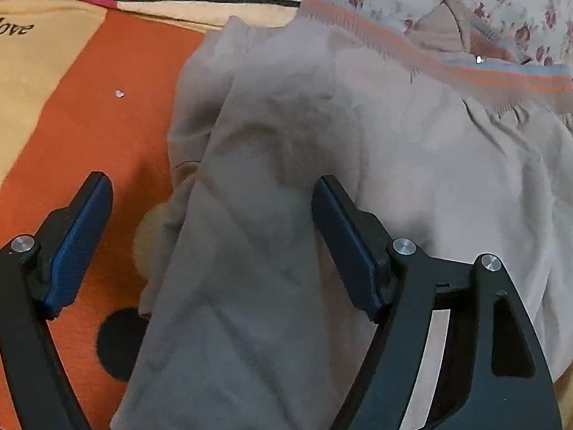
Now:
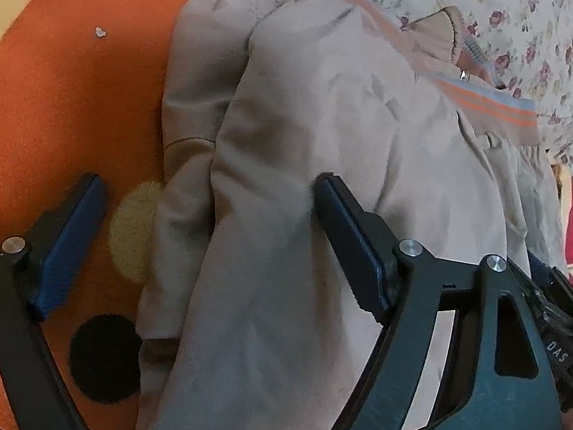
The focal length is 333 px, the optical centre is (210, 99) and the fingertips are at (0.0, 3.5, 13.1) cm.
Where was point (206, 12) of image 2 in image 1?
[203, 60]
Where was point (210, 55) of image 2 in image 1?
[201, 95]
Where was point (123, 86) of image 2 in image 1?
[140, 132]
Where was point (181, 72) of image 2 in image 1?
[180, 113]
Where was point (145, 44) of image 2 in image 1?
[157, 97]
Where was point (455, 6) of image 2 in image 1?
out of view
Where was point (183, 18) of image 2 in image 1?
[185, 69]
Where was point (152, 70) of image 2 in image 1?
[163, 116]
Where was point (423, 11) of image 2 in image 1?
[423, 9]
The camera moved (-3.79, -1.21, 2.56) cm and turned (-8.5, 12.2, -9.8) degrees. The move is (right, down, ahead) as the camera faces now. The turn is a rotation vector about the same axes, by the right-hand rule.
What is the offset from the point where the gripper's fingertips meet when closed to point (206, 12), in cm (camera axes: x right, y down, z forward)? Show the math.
Same point in image 1: (203, 60)
Lens distortion: small
Corrected for the turn = (203, 60) rotated by (8.5, -12.2, 9.8) degrees = (141, 0)
Parallax in x = 141 - 206 = -65 px
Pixels from centre = 141 - 210 = -69 px
Depth = (focal length * move right - pixels from centre * move ahead) / parallax = (333 * (-3.79) - (-69) * 2.56) / (-65) = (-1262.07 - (-176.64)) / (-65) = -1085.43 / (-65) = 16.7 cm
Right of the camera = (x - centre x) * depth / focal length = (206 - 210) * 16.7 / 333 = -0.2 cm
Down from the camera = (y - centre y) * depth / focal length = (12 - 99) * 16.7 / 333 = -4.4 cm
Offset = (right, down, depth) - fingertips = (-0.2, -4.4, 16.7) - (0.0, 3.5, 13.1) = (-0.2, -7.9, 3.6) cm
If I closed now, would that point be between the fingertips? no
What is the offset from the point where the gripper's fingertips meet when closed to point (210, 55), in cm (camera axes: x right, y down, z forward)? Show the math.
Same point in image 1: (201, 95)
Lens distortion: small
Corrected for the turn = (201, 95) rotated by (8.5, -12.2, 9.8) degrees = (133, 37)
Parallax in x = 133 - 210 = -77 px
Pixels from centre = 133 - 210 = -77 px
Depth = (focal length * move right - pixels from centre * move ahead) / parallax = (333 * (-3.79) - (-77) * 2.56) / (-77) = (-1262.07 - (-197.12)) / (-77) = -1064.95 / (-77) = 13.8 cm
Right of the camera = (x - centre x) * depth / focal length = (210 - 210) * 13.8 / 333 = 0.0 cm
Down from the camera = (y - centre y) * depth / focal length = (55 - 99) * 13.8 / 333 = -1.8 cm
Offset = (right, down, depth) - fingertips = (0.0, -1.8, 13.8) - (0.0, 3.5, 13.1) = (0.0, -5.3, 0.7) cm
If I closed now, would that point be between the fingertips? no
